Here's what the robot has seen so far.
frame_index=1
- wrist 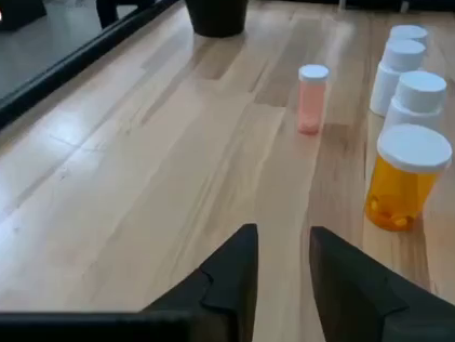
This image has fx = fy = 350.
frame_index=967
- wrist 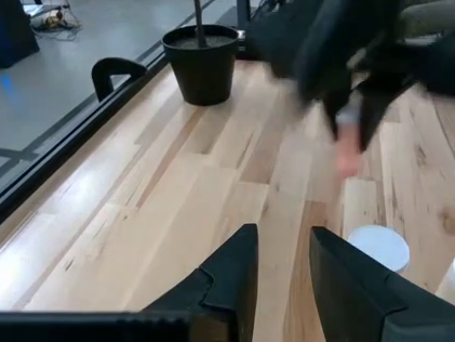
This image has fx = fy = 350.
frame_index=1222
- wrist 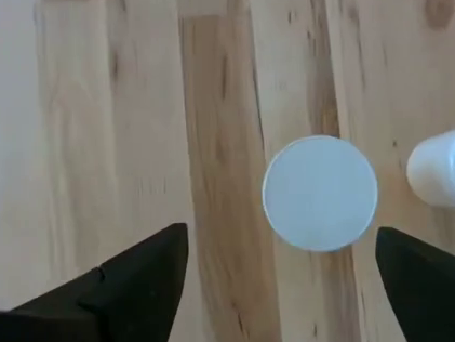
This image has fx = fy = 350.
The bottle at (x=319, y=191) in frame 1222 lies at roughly thirteen centimetres from the camera.
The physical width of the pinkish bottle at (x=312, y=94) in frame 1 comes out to two centimetres.
